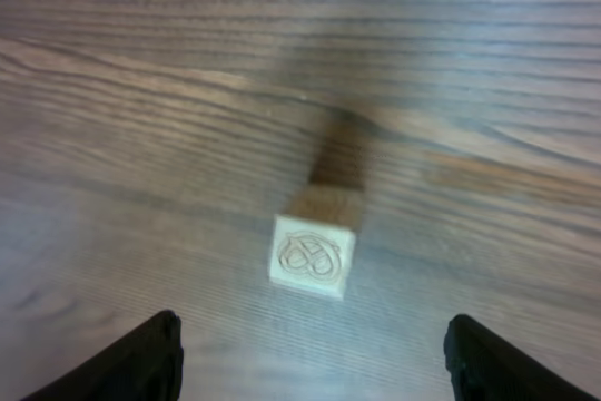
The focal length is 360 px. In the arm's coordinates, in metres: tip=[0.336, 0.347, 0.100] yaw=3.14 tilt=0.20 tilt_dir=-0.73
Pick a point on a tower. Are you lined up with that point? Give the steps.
Tower: at (312, 256)
Spot straight below the gripper: (339, 263)
Error right in the picture ≈ -0.010 m
Error up in the picture ≈ 0.002 m
Picture right, in the arm's axes = (cos(yaw), sin(yaw)) = (cos(3.14), sin(3.14)) = (-1.000, 0.002)
Picture up, in the arm's axes = (-sin(yaw), cos(yaw)) = (-0.002, -1.000)
Move = error right × picture right + error up × picture up = -0.010 × (-1.000, 0.002) + 0.002 × (-0.002, -1.000) = (0.010, -0.002) m
Goal = tip + move = (0.336, 0.347) + (0.010, -0.002) = (0.346, 0.345) m
Distance to move = √(0.010² + (-0.002)²) = 0.010 m
Lined up (within 0.02 m)? 0.010 < 0.02, so yes
